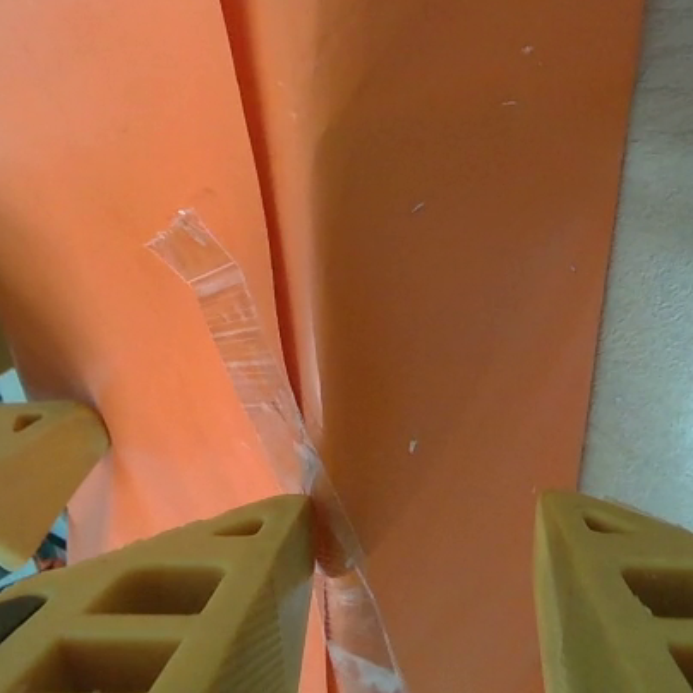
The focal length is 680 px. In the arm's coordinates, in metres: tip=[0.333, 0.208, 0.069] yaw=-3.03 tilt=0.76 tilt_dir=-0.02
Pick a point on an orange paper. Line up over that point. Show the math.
Orange paper: pixel (445, 179)
Spot straight below the gripper: (632, 370)
Gap right in the picture ≈ -0.005 m
Gap up in the picture ≈ 0.046 m
Picture right, in the arm's axes = (cos(yaw), sin(yaw)) = (cos(-3.03), sin(-3.03)) = (-0.994, -0.111)
Picture up, in the arm's axes = (-sin(yaw), cos(yaw)) = (0.111, -0.994)
Move = gap right × picture right + gap up × picture up = -0.005 × (-0.994, -0.111) + 0.046 × (0.111, -0.994) = (0.010, -0.045) m
New position = tip + move = (0.333, 0.208) + (0.010, -0.045) = (0.343, 0.163) m
Length of the move = √(0.010² + (-0.045)²) = 0.046 m
Lined up before moving (within 0.02 m)? 0.046 ≥ 0.02, so no
